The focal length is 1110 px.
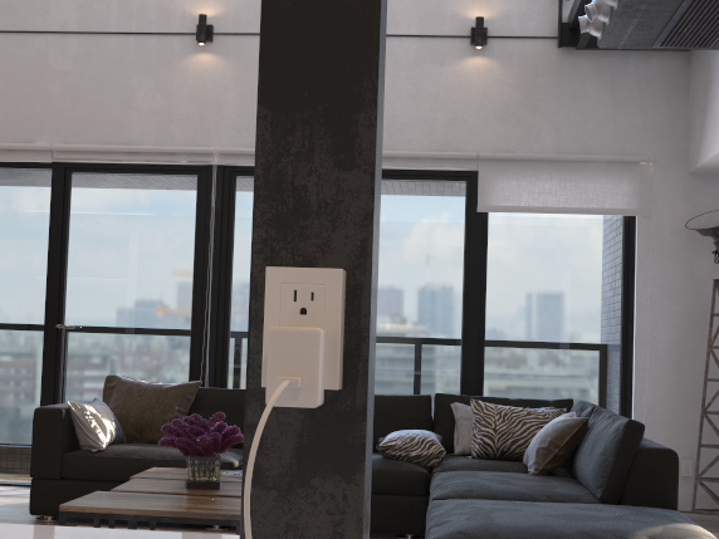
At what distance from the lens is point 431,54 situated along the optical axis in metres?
6.88

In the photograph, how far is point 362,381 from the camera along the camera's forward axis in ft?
2.95

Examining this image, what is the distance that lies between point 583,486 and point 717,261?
2.29 metres

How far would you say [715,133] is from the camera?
606 centimetres

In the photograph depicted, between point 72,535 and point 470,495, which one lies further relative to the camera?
point 470,495

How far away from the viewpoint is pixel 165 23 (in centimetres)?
702

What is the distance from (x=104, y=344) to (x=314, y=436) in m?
6.29

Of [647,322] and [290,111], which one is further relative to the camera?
[647,322]

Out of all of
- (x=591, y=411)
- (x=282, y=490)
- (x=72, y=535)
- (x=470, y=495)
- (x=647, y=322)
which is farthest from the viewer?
(x=647, y=322)

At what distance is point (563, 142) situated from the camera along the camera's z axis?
679 centimetres

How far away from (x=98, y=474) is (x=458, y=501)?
7.07 ft

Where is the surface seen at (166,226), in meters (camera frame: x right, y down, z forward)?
(-1.22, -0.27, 7.01)

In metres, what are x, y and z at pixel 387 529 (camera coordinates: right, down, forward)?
(0.14, 1.28, 5.48)

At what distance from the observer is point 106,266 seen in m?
7.01

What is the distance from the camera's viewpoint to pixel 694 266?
21.9 ft

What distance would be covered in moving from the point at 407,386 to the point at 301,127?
5.98m

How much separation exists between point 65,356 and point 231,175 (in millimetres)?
1549

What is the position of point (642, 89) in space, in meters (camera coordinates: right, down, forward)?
(1.71, -1.09, 6.78)

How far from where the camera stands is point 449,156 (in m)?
6.78

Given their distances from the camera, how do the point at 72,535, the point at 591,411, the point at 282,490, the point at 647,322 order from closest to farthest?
the point at 282,490, the point at 72,535, the point at 591,411, the point at 647,322

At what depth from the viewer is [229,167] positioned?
6.97 metres

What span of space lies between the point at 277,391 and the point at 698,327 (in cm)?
624
